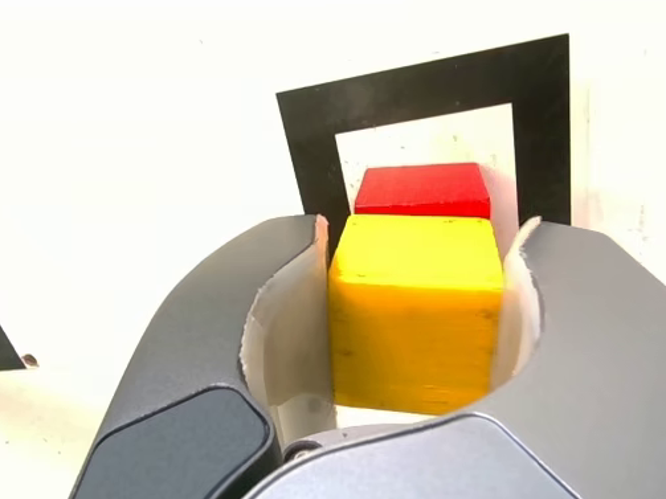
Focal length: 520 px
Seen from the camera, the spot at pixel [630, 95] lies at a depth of 170mm.
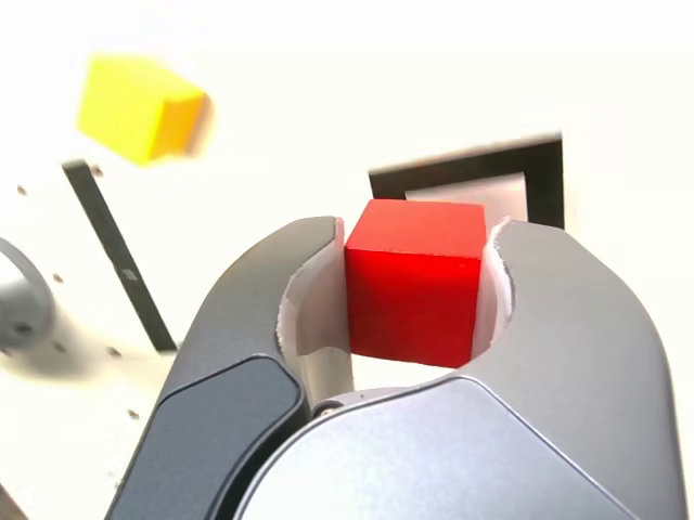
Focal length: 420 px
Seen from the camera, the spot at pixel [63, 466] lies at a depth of 422mm.
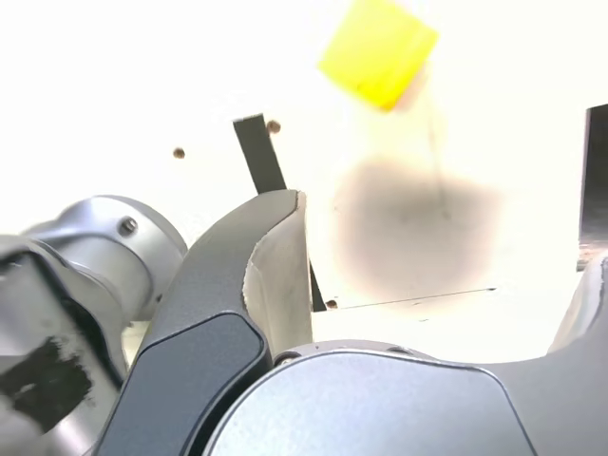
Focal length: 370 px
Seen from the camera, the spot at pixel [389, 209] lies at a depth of 237mm.
